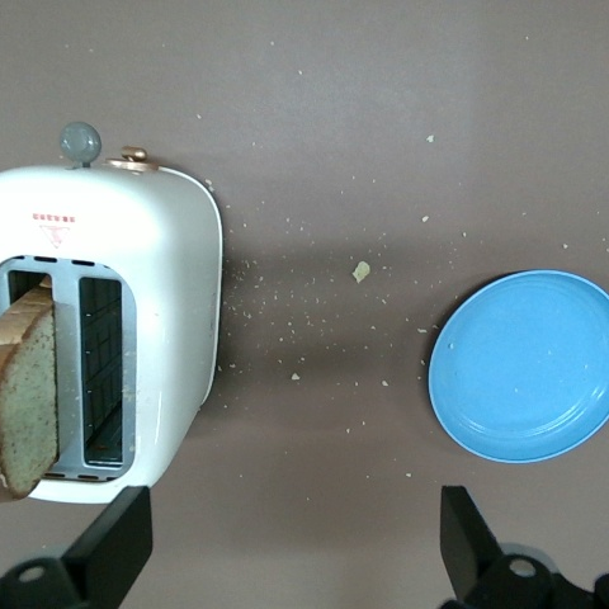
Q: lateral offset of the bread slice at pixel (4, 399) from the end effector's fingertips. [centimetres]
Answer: Around 15.6 centimetres left.
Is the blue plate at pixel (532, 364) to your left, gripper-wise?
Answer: no
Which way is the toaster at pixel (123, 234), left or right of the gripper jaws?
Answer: Left, I think.
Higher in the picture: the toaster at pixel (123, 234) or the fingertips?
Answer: In the picture, the toaster at pixel (123, 234) appears higher than the fingertips.
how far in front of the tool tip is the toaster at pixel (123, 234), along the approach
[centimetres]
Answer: 12.8 centimetres.
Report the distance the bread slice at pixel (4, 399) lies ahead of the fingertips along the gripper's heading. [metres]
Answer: 0.087 metres.
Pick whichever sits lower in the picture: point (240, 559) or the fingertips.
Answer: In the picture, point (240, 559) appears lower than the fingertips.
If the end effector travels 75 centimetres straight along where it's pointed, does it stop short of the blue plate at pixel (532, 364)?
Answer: no
